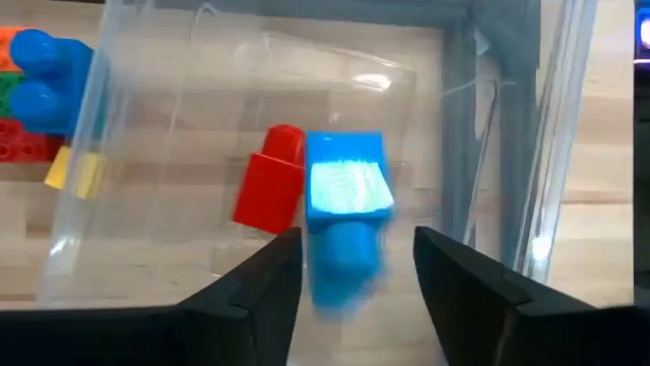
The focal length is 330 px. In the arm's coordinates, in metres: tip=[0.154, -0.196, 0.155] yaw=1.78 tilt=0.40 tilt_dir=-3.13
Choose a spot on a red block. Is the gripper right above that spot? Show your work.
Red block: pixel (25, 146)
Going straight down, the gripper lands at: (327, 211)
Gap right in the image ≈ -0.220 m
Gap up in the image ≈ 0.049 m
Image right, in the arm's axes = (cos(yaw), sin(yaw)) = (cos(1.78), sin(1.78)) = (-0.208, 0.978)
Image up, in the arm's axes = (-sin(yaw), cos(yaw)) = (-0.978, -0.208)
Move = gap right · image right + gap up · image up = -0.220 · (-0.208, 0.978) + 0.049 · (-0.978, -0.208) = (-0.002, -0.225) m
Goal = tip + move = (0.154, -0.196) + (-0.002, -0.225) = (0.152, -0.421) m
Length of the move = √((-0.002)² + (-0.225)²) = 0.225 m
Lined up (within 0.02 m)? 0.225 ≥ 0.02, so no
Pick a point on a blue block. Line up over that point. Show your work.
Blue block: pixel (53, 59)
Going straight down, the gripper lands at: (327, 211)
Gap right in the image ≈ -0.177 m
Gap up in the image ≈ 0.100 m
Image right, in the arm's axes = (cos(yaw), sin(yaw)) = (cos(1.78), sin(1.78)) = (-0.208, 0.978)
Image up, in the arm's axes = (-sin(yaw), cos(yaw)) = (-0.978, -0.208)
Move = gap right · image right + gap up · image up = -0.177 · (-0.208, 0.978) + 0.100 · (-0.978, -0.208) = (-0.061, -0.194) m
Goal = tip + move = (0.154, -0.196) + (-0.061, -0.194) = (0.093, -0.390) m
Length of the move = √((-0.061)² + (-0.194)²) = 0.203 m
Lined up before moving (within 0.02 m)? 0.203 ≥ 0.02, so no
